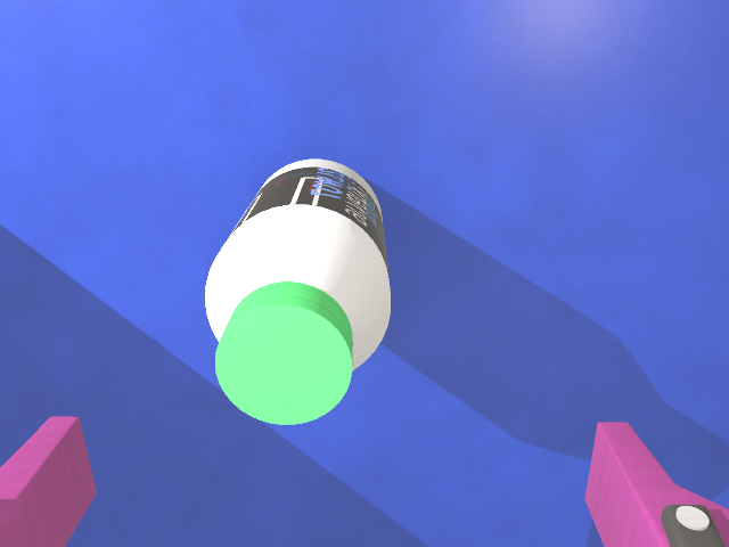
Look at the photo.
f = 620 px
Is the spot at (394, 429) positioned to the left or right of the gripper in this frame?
Right
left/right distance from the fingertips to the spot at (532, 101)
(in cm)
Right: 6.2 cm
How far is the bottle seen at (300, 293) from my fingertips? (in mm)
36 mm
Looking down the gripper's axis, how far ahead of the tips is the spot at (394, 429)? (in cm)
12.0 cm
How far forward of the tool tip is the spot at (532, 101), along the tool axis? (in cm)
12.6 cm
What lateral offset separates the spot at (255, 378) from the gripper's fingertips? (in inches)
Left: 0.7 in
